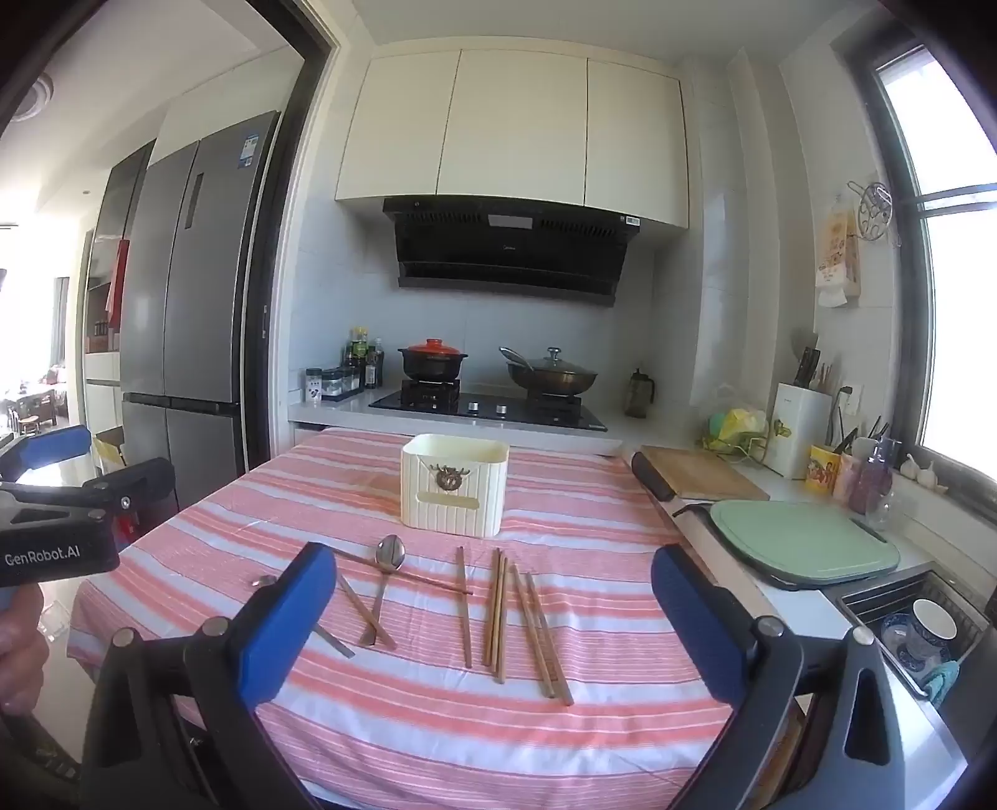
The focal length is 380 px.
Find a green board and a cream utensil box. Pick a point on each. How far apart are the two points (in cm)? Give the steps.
Green board: pixel (804, 544), depth ≈ 43.2 cm
Cream utensil box: pixel (452, 476), depth ≈ 55.9 cm
Difference in the image plane ≈ 56.1 cm
Depth difference = 55.9 − 43.2 = 12.7 cm
Total distance = √(difference in the image plane² + depth difference²) = √(56.1² + 12.7²) = 57.5 cm
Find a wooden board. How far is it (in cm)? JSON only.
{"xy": [697, 476], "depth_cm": 71.4}
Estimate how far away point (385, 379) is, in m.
1.63
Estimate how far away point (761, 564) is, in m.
0.39
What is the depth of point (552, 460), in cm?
98.3
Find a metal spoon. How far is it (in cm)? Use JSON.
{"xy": [389, 555], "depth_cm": 47.9}
